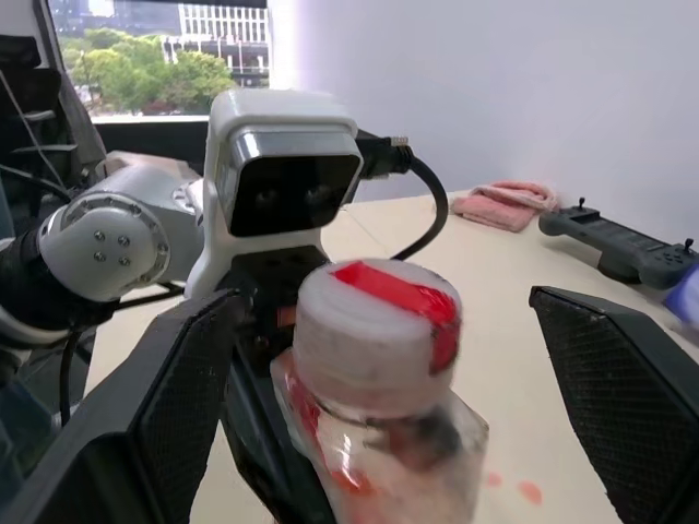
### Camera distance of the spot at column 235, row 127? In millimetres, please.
approx. 136 millimetres

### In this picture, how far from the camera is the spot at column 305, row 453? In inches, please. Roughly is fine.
approx. 4 inches

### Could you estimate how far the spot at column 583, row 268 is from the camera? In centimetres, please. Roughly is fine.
approx. 66 centimetres

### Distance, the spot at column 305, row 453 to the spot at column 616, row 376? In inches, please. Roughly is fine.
approx. 3 inches

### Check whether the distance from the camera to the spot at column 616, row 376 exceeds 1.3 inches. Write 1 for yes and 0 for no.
1

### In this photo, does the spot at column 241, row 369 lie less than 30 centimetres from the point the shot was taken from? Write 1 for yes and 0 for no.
1

